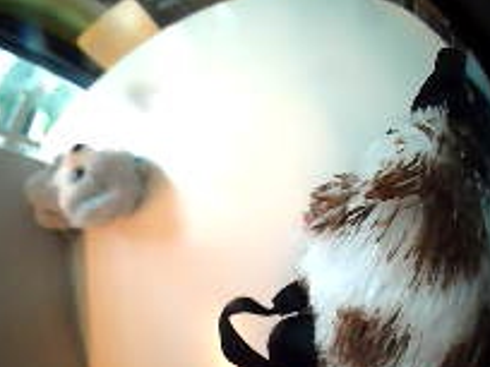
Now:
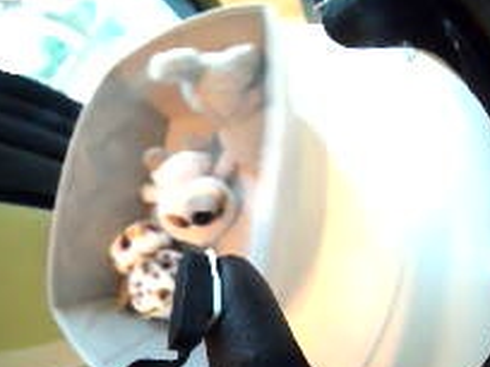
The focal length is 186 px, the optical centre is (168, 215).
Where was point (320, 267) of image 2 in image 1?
[85, 300]
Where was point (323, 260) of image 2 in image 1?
[85, 293]
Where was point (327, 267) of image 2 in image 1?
[89, 299]
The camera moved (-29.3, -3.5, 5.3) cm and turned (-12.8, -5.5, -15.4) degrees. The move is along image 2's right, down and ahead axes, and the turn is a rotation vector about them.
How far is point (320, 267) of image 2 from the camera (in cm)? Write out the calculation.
Same point in image 1: (85, 300)
Lens distortion: too large to triangulate
Depth by eye ≈ 18.6 cm
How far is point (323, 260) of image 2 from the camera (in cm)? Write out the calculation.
Same point in image 1: (85, 293)
Lens distortion: too large to triangulate
Depth by eye ≈ 18.6 cm
